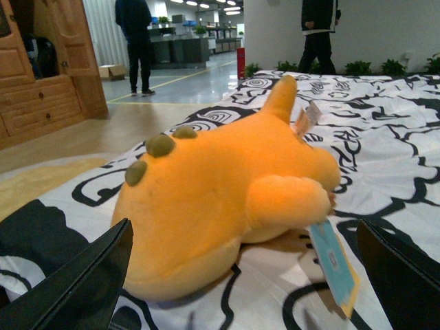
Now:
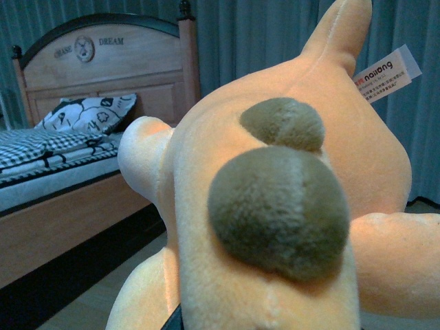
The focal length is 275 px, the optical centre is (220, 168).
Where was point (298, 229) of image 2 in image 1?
moved
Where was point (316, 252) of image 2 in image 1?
on the gripper
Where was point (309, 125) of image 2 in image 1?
moved
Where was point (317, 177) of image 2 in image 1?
moved
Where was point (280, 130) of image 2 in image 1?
moved
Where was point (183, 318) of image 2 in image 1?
on the gripper
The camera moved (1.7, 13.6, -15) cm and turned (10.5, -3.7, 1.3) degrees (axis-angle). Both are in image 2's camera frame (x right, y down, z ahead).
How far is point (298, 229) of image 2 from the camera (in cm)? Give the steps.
In image 1: it moved, so can't triangulate
Depth by eye: about 6.0 cm
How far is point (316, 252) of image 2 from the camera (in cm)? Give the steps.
In image 1: it moves with the camera, so can't triangulate
Depth by eye: about 6.2 cm
